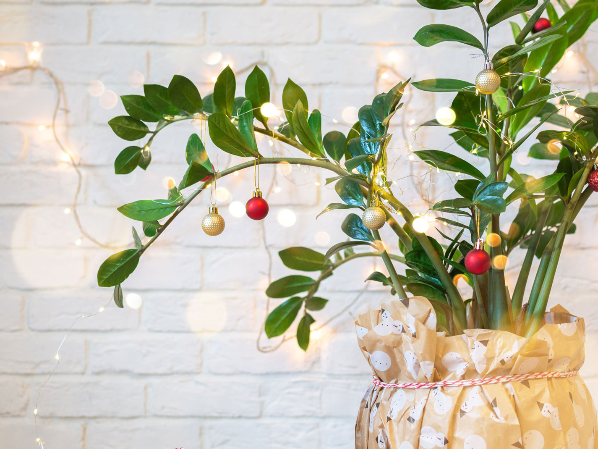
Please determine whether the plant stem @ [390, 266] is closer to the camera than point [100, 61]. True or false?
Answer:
true
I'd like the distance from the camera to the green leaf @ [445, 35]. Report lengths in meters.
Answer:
Estimated at 0.79 metres.
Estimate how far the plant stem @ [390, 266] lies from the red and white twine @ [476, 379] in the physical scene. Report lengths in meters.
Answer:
About 0.18 metres.
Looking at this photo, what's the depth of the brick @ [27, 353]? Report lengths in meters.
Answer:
1.22 metres.
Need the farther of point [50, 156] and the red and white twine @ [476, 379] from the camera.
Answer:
Looks like point [50, 156].
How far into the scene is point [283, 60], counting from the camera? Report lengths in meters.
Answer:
1.25 metres, roughly.
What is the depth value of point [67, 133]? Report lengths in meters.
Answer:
It's roughly 1.25 metres from the lens.
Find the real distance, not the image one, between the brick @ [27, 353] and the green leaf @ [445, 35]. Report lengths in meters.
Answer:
About 0.93 metres apart.
